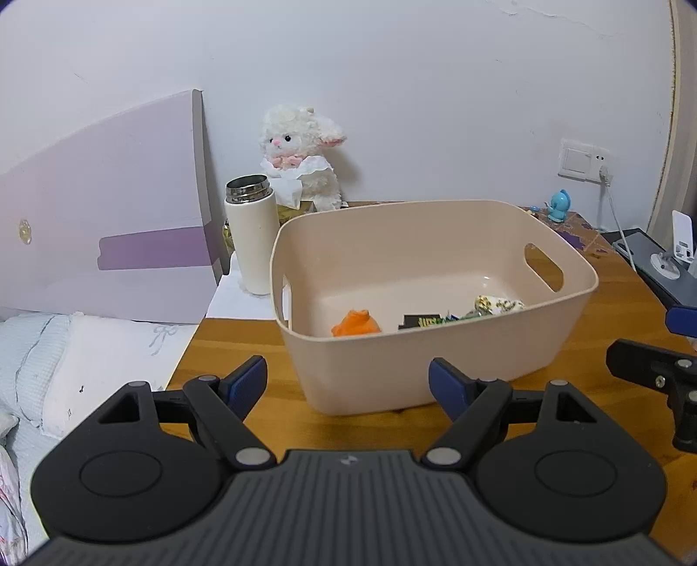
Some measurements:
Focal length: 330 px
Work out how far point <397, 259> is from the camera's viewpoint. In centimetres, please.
Around 40.8 cm.
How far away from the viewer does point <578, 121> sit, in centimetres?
Point <578, 121> sits about 52.5 cm away.
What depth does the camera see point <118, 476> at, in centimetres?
Approximately 4.3 cm.
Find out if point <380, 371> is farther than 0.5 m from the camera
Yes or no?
no
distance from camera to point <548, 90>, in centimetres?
It's 50.0 cm away.
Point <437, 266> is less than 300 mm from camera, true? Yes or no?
no
